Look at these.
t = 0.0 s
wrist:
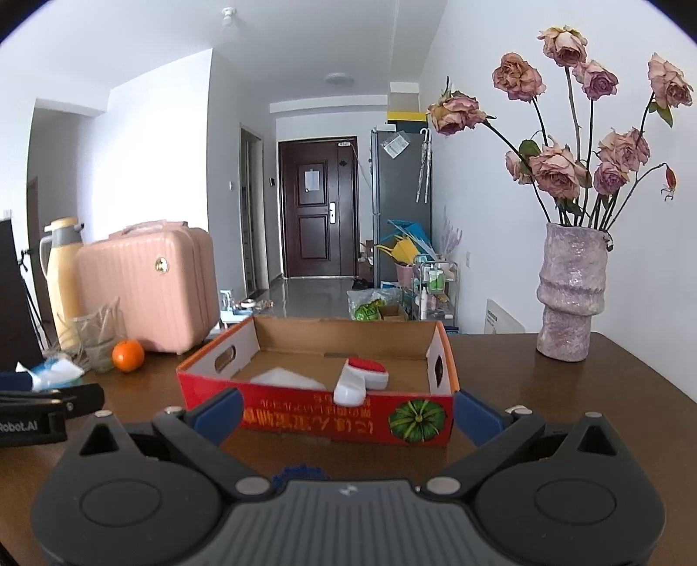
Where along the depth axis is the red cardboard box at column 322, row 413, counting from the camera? 12.9 in, roughly.
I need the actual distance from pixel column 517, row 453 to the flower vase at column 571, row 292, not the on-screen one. roughly 19.8 in
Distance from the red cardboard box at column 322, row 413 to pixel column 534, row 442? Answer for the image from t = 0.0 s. roughly 10.8 in
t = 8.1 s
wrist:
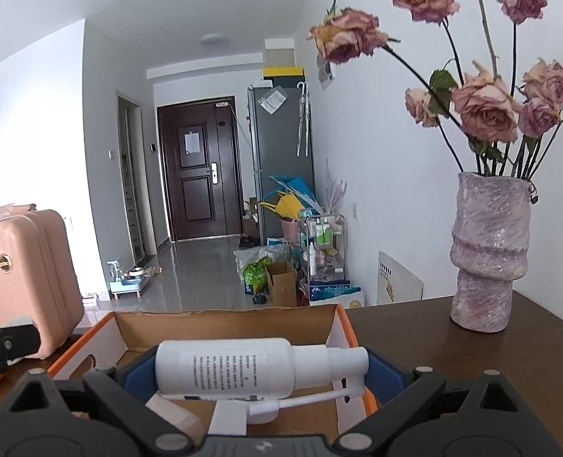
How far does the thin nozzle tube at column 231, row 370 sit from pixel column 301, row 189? Somewhere around 94.2 in.
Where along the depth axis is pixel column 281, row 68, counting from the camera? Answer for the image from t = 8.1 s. 113.1 in or so.
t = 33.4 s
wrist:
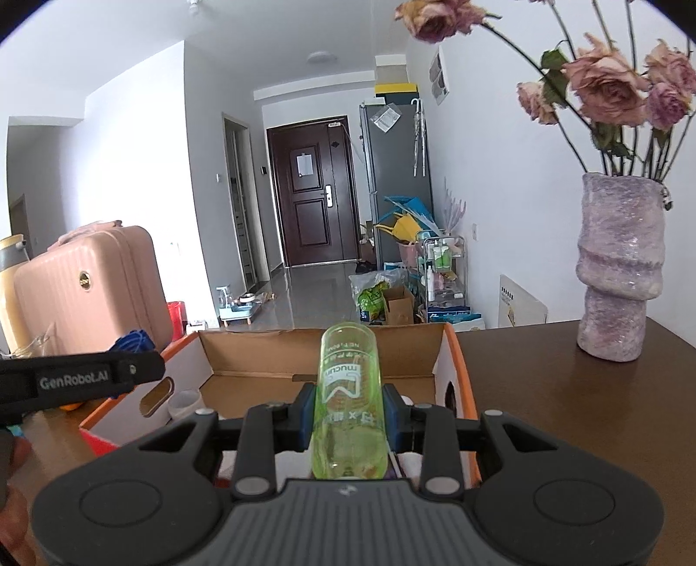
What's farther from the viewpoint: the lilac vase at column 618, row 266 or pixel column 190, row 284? Pixel column 190, row 284 is the more distant one.
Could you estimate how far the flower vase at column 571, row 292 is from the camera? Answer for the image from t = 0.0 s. Depth: 17.6 in.
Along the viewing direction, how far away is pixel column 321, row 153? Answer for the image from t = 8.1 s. 98.7 in, roughly.
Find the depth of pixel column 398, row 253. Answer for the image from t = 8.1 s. Somewhere near 48.4 in.
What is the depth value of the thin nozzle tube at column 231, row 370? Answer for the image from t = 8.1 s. Roughly 4.2 in.
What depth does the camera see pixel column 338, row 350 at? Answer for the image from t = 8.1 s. That's 4.8 in.
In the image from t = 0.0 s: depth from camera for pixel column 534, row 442 I'd estimate 3.0 in.
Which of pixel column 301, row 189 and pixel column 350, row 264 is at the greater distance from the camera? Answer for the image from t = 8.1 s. I'd go with pixel column 301, row 189.
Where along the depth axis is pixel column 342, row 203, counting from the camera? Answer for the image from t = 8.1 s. Maybe 79.4 in.
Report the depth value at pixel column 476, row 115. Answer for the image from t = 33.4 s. Maybe 48.4 in.
